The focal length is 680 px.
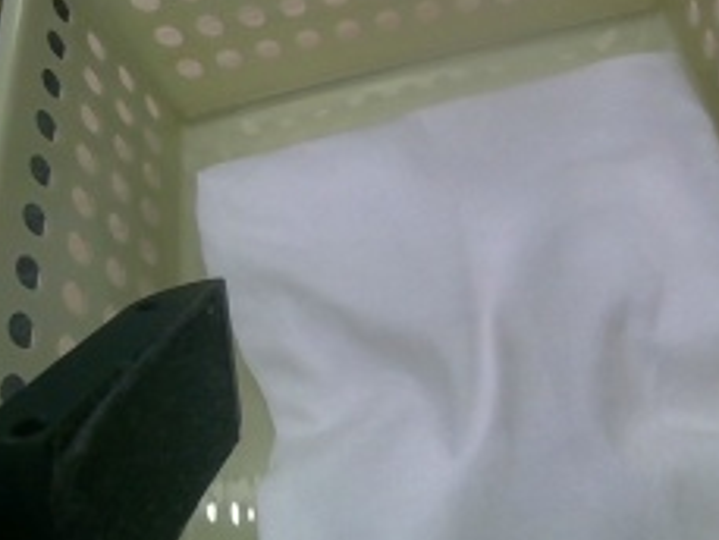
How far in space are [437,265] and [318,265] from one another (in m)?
0.035

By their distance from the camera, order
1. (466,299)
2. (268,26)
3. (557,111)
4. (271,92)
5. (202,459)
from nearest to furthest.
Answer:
1. (202,459)
2. (466,299)
3. (557,111)
4. (268,26)
5. (271,92)

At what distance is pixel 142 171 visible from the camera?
23.8 centimetres

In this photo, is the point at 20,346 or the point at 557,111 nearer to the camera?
the point at 20,346

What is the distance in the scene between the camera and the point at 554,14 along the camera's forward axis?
248mm

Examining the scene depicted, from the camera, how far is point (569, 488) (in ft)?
0.479

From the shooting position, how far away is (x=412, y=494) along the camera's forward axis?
0.568 ft

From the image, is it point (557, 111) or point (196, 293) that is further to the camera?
point (557, 111)

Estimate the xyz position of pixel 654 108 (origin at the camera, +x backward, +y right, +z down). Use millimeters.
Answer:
(-208, 95, -53)

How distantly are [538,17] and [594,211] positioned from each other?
99 mm

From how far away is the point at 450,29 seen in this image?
0.251 meters

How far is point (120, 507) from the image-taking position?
0.236ft

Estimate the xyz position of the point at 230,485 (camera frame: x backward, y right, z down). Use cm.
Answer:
(-21.0, -3.7, 6.4)

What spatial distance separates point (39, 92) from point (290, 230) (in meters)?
0.075

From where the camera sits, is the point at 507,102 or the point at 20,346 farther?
the point at 507,102

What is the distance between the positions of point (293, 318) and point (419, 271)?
39 millimetres

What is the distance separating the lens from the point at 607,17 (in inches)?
9.82

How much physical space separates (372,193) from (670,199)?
0.090 m

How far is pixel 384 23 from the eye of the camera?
24.8cm

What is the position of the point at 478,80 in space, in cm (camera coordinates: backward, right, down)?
(-25.3, 4.5, -7.2)

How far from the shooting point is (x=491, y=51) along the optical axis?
25.7cm

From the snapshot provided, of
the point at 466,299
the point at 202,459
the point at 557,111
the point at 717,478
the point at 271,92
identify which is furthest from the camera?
the point at 271,92

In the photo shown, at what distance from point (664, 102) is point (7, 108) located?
0.187 m
